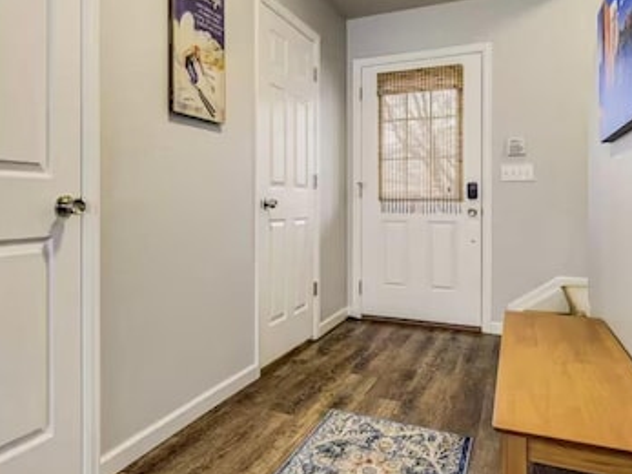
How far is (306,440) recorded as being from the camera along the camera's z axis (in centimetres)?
209

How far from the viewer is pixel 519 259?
12.4 ft

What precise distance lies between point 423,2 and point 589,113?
1.42m

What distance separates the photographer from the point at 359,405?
2.46 m

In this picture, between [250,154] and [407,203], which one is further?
[407,203]

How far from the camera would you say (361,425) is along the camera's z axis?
2.23 meters

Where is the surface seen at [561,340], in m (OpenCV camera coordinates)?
(0.85, 0.35, 1.95)

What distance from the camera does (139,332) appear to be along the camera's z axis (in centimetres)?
188

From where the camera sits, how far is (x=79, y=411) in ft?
5.33

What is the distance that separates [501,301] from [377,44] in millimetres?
2120

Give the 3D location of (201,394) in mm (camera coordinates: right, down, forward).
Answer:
(-509, 680, 2266)

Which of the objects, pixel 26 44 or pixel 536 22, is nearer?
pixel 26 44

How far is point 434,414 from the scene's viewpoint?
2398 millimetres

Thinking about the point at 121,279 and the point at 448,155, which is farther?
the point at 448,155

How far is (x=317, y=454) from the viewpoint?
1.97m

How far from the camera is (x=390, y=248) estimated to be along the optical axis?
412 cm

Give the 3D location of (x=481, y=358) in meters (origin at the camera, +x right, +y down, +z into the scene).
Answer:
(0.96, 0.71, 3.27)

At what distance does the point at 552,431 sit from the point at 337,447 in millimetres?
1002

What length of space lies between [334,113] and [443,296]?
1576 mm

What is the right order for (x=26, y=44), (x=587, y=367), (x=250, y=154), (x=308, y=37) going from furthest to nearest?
(x=308, y=37) → (x=250, y=154) → (x=587, y=367) → (x=26, y=44)

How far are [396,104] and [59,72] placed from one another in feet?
9.66

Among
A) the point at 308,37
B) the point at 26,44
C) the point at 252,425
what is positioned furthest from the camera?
the point at 308,37

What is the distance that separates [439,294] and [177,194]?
2498mm
